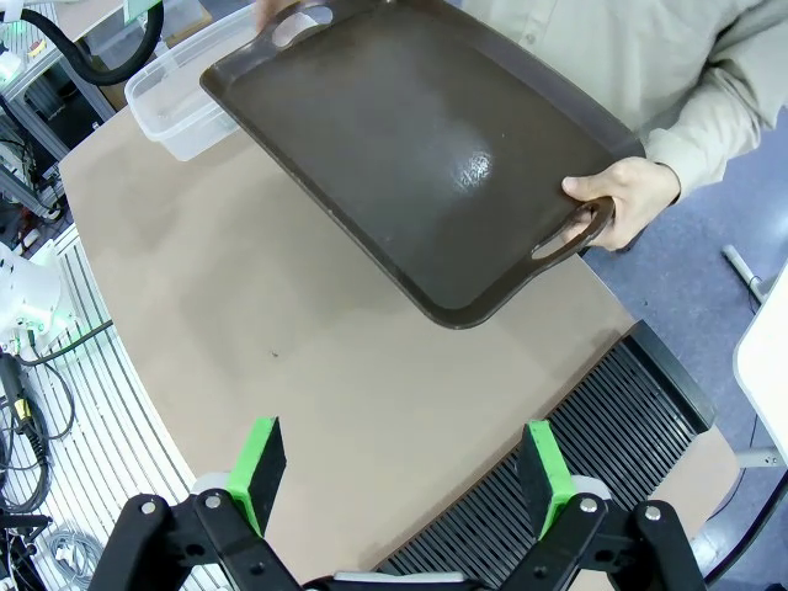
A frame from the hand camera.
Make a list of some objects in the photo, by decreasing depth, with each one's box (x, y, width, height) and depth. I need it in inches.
clear plastic container: [124, 5, 132, 156], 27.4 in
black ribbed mat: [379, 323, 335, 266], 19.8 in

